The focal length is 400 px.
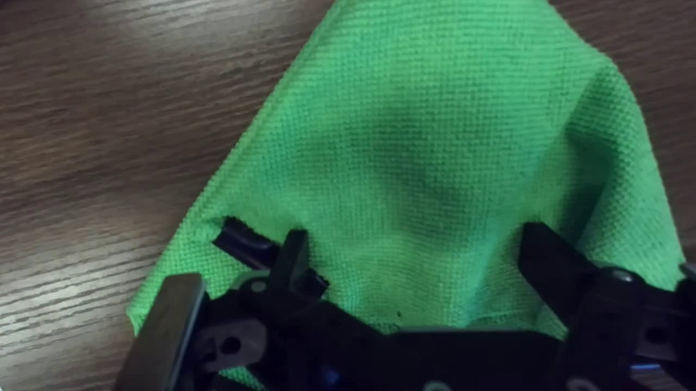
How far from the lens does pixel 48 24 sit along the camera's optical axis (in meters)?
0.14

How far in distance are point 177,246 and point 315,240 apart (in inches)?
2.01

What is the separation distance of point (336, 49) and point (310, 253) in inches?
2.86

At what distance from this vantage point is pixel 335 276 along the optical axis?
153 millimetres

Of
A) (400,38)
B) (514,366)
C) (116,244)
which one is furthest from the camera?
(116,244)

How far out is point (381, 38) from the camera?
11.8 cm

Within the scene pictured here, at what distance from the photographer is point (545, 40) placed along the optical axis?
12.0 centimetres

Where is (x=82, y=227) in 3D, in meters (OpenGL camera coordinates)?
(-0.105, -0.012, -0.158)

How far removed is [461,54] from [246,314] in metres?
0.10

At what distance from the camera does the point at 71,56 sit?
0.14 metres

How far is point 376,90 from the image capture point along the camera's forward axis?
0.12m

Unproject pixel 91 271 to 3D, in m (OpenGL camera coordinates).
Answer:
(-0.106, -0.030, -0.164)

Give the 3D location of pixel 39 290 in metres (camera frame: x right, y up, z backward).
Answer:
(-0.128, -0.039, -0.166)

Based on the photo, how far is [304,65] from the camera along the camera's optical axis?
4.94 inches

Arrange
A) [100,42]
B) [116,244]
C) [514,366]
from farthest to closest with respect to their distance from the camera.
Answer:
[116,244]
[100,42]
[514,366]

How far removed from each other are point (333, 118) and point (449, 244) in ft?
0.19

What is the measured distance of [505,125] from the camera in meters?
0.12

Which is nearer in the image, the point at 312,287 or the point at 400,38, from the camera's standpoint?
the point at 400,38

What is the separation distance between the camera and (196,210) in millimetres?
145

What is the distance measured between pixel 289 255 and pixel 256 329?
0.03m

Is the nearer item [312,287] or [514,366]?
[514,366]

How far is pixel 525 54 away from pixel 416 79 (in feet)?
0.11

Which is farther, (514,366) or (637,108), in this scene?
(637,108)
